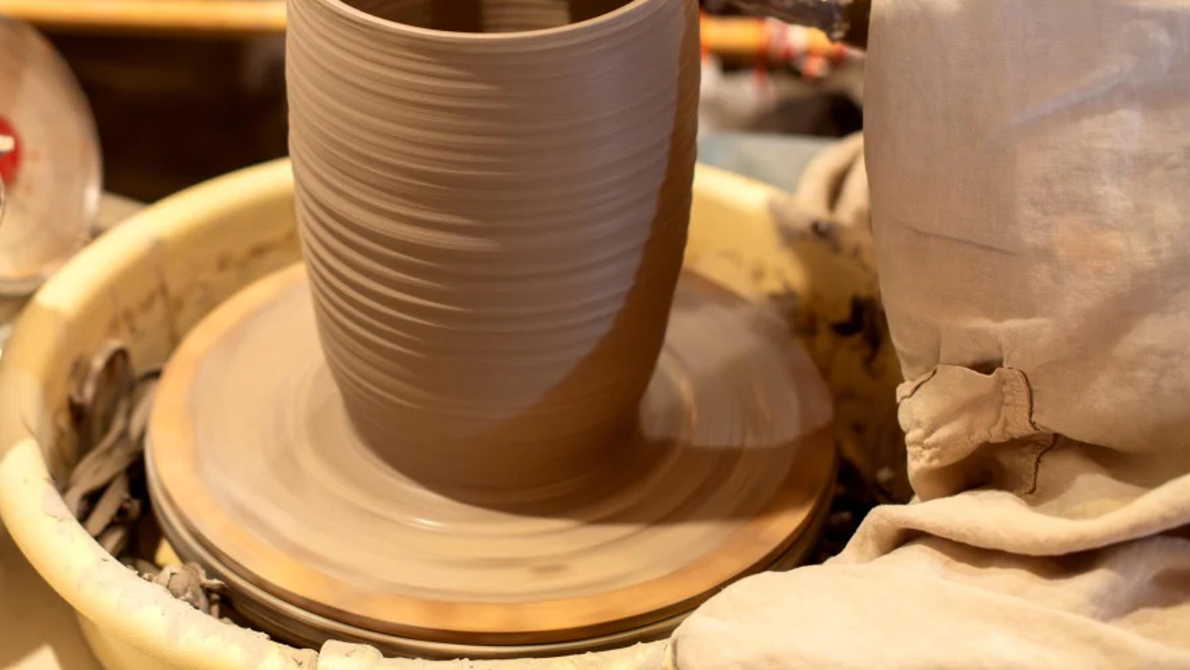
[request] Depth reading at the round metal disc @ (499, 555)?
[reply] 1.189 meters.
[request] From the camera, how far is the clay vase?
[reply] 1.109 meters.
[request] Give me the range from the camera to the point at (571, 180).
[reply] 1.117 meters.
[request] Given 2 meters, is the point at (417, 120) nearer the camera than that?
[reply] Yes.
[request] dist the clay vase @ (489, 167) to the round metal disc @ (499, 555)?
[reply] 0.205 meters.
